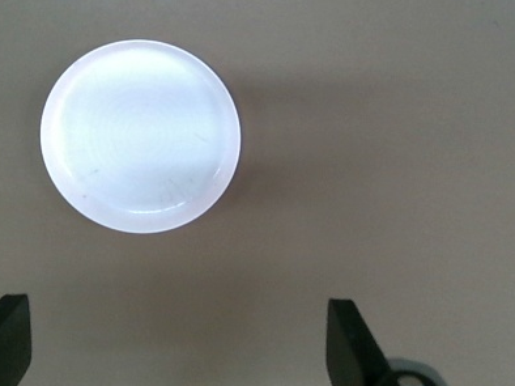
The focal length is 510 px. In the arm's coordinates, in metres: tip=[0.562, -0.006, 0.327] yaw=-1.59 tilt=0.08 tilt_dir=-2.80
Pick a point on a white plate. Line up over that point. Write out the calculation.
White plate: at (139, 118)
Where the gripper would land: (191, 122)
Gap right in the image ≈ -0.050 m
Gap up in the image ≈ 0.005 m
Image right, in the arm's axes = (cos(yaw), sin(yaw)) = (cos(-1.59), sin(-1.59)) = (-0.019, -1.000)
Image up, in the arm's axes = (-sin(yaw), cos(yaw)) = (1.000, -0.019)
Move = gap right * image right + gap up * image up = -0.050 * (-0.019, -1.000) + 0.005 * (1.000, -0.019) = (0.006, 0.050) m
Target = tip + move = (0.562, -0.006) + (0.006, 0.050) = (0.568, 0.044) m
Length of the move = sqrt(0.006^2 + 0.050^2) = 0.050 m
Lined up before the move (within 0.02 m)? 0.050 >= 0.02, so no
